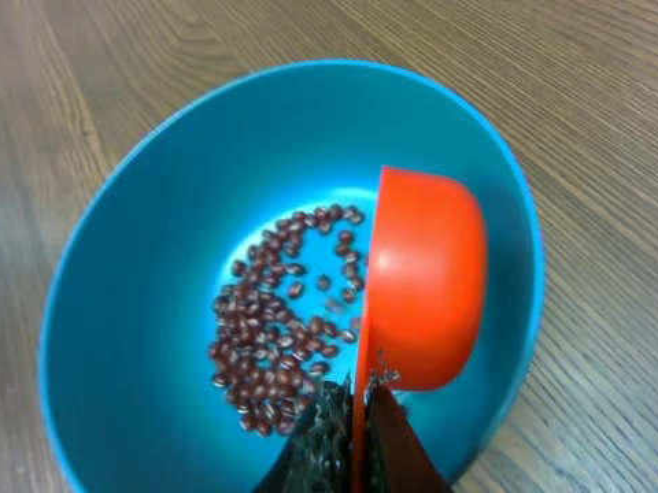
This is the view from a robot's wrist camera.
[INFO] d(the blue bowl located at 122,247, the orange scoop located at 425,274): 14.2 centimeters
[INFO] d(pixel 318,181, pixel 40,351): 12.9 centimeters
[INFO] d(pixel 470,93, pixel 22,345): 32.8 centimeters
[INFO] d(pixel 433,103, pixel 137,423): 15.6 centimeters
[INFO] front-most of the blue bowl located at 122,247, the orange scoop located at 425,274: the orange scoop
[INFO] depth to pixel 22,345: 30.0 centimeters
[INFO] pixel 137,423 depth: 16.8 centimeters
